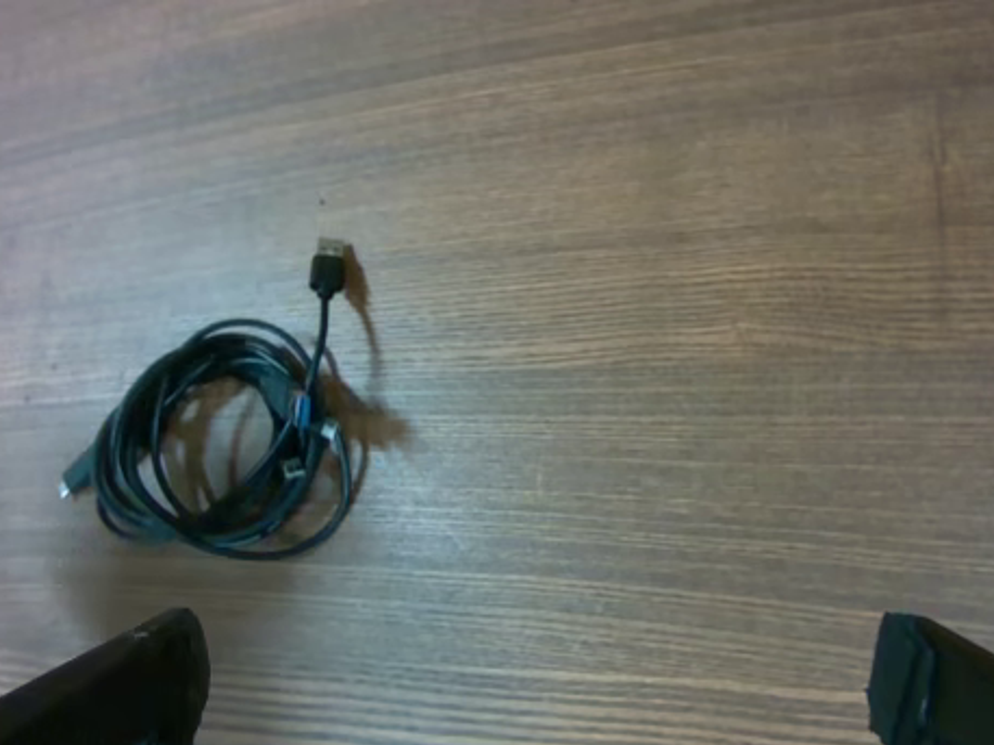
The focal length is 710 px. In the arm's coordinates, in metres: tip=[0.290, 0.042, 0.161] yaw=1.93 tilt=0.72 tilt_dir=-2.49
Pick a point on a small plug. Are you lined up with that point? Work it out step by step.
Small plug: pixel (328, 261)
Where the gripper would land if lowered straight down: (668, 603)
Offset right in the picture ≈ -0.149 m
Offset up in the picture ≈ 0.147 m
Picture right, in the arm's axes = (cos(yaw), sin(yaw)) = (cos(1.93), sin(1.93)) = (-0.352, 0.936)
Picture up, in the arm's axes = (-sin(yaw), cos(yaw)) = (-0.936, -0.352)
Move = offset right × picture right + offset up × picture up = -0.149 × (-0.352, 0.936) + 0.147 × (-0.936, -0.352) = (-0.085, -0.191) m
New position = tip + move = (0.290, 0.042) + (-0.085, -0.191) = (0.205, -0.149) m
Length of the move = √((-0.085)² + (-0.191)²) = 0.209 m
Lined up (within 0.02 m)? 0.209 ≥ 0.02, so no
